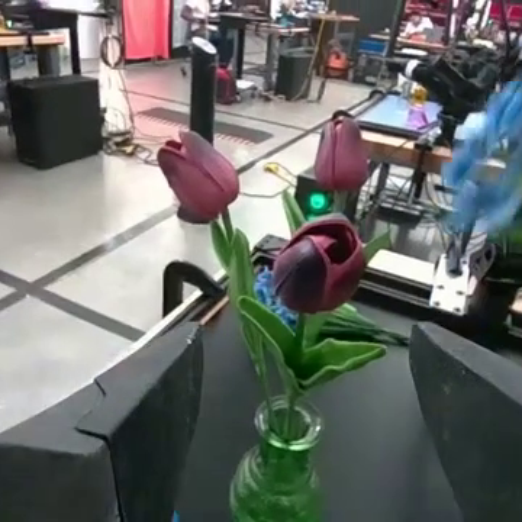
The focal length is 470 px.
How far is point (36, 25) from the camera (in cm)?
348.4
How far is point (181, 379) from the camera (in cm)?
8.4
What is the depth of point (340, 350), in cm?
21.3
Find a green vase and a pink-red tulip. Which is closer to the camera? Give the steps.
Green vase: at (274, 483), depth ≈ 34.9 cm
Pink-red tulip: at (200, 174), depth ≈ 24.0 cm
Comparison: 24.0 < 34.9
Closer: pink-red tulip
